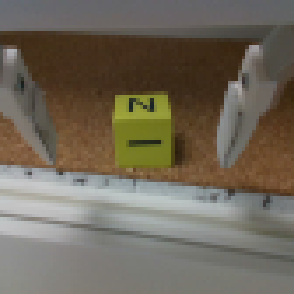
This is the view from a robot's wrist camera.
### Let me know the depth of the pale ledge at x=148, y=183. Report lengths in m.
~0.219 m.

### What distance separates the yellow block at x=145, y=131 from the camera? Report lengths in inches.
~8.3 in.

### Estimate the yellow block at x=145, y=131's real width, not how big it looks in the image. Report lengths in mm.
~32 mm.

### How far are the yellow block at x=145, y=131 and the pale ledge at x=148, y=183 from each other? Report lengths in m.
~0.032 m.

